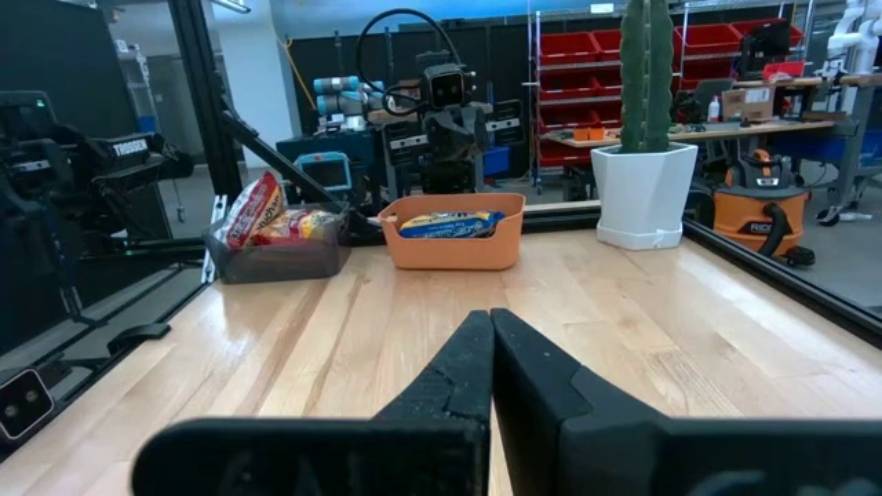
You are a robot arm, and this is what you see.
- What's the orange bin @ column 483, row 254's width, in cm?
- 18.5 centimeters.
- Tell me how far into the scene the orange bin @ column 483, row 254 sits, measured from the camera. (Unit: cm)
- 59.5 centimeters.
